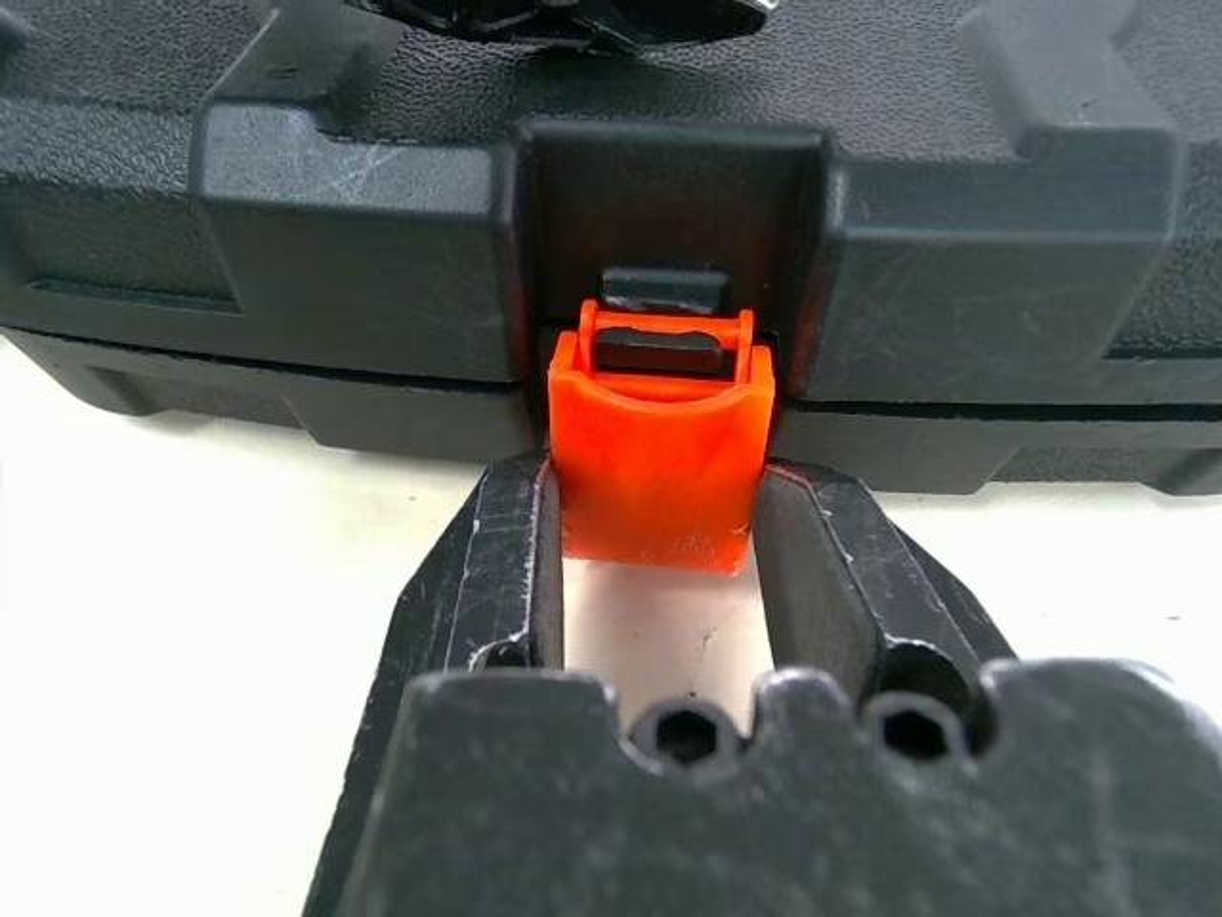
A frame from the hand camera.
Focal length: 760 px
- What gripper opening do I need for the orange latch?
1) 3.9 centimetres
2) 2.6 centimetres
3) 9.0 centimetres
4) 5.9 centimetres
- 2
